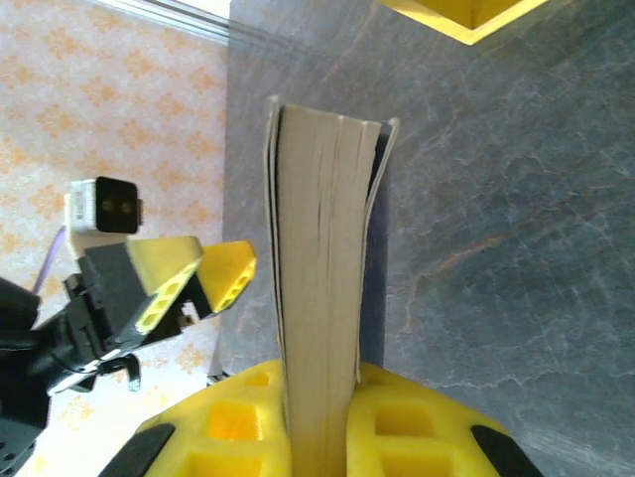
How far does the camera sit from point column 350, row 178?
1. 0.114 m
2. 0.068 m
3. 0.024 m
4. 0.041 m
2. 0.068 m

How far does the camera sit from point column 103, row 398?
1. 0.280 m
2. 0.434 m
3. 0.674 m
3. 0.674 m

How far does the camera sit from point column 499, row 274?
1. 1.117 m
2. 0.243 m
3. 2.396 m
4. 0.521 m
2. 0.243 m

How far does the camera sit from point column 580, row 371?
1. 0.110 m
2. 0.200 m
2. 0.200 m

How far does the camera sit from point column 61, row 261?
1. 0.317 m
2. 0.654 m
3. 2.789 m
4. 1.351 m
2. 0.654 m

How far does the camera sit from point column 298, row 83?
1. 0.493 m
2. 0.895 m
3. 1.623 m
1. 0.493 m

